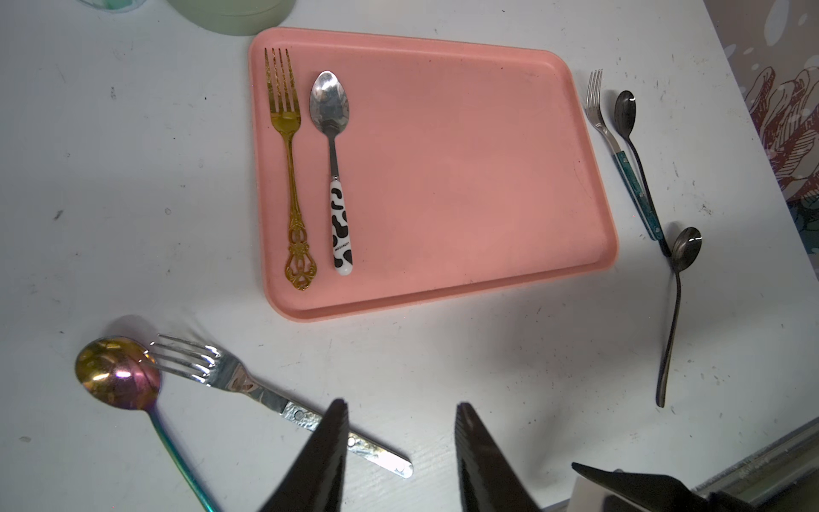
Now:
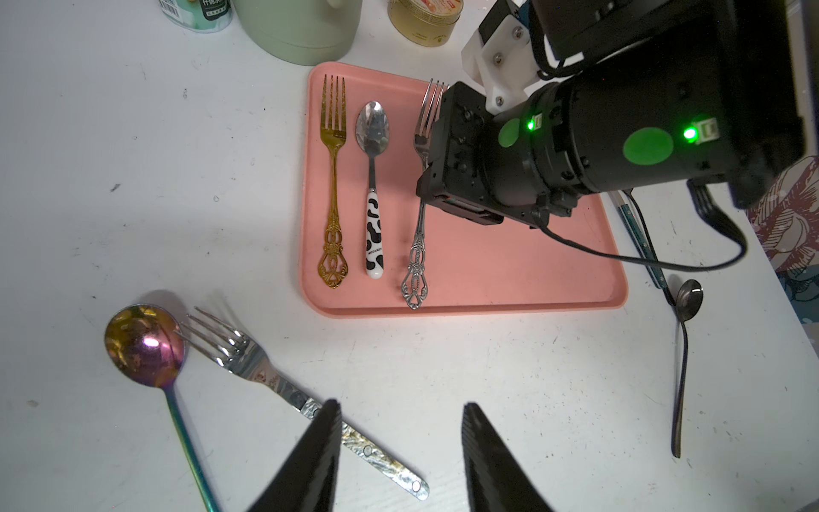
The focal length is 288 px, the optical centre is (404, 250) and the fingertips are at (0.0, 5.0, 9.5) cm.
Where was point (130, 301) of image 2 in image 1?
[98, 331]
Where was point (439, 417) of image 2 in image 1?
[421, 400]
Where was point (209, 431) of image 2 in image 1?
[197, 442]
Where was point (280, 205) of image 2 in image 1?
[237, 209]
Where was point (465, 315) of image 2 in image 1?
[442, 300]
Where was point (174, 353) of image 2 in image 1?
[149, 379]
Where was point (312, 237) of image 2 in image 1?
[274, 239]
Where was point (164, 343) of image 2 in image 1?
[136, 372]
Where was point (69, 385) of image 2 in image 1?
[55, 418]
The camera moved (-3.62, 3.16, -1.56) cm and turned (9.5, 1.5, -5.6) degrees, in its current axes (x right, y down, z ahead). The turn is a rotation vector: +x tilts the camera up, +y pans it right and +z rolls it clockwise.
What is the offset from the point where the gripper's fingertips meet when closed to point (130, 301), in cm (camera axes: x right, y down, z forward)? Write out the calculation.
Match in image 1: (98, 331)
Lens distortion: small
Without the rotation = (98, 331) rotated by (-9.5, -1.5, 5.6) degrees = (54, 355)
Parallax in x = 54 - 130 = -76 px
Pixels from centre = 54 - 404 = -350 px
Depth = (focal length · move right - pixels from centre · move ahead) / parallax = (288 · (-3.62) - (-350) · (-1.56)) / (-76) = (-1042.56 - 546) / (-76) = -1588.56 / (-76) = 20.9 cm
Right of the camera ≈ -20.0 cm
Down from the camera ≈ 3.5 cm
Offset = (right, down, depth) - fingertips = (-20.0, 3.5, 20.9) - (0.0, 5.0, 9.5) = (-20.0, -1.5, 11.4) cm
Between the fingers? no
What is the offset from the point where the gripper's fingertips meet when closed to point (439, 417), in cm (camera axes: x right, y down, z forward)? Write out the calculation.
Match in image 1: (421, 400)
Lens distortion: small
Without the rotation = (421, 400) rotated by (-9.5, -1.5, 5.6) degrees = (396, 468)
Parallax in y = 468 - 417 = 51 px
Pixels from centre = 468 - 250 = 218 px
Depth = (focal length · move down - pixels from centre · move ahead) / parallax = (288 · 3.16 - 218 · (-1.56)) / 51 = (910.08 - (-340.08)) / 51 = 1250.16 / 51 = 24.5 cm
Right of the camera ≈ 3.0 cm
Down from the camera ≈ 13.4 cm
Offset = (right, down, depth) - fingertips = (3.0, 13.4, 24.5) - (0.0, 5.0, 9.5) = (3.0, 8.4, 15.0) cm
Between the fingers? no
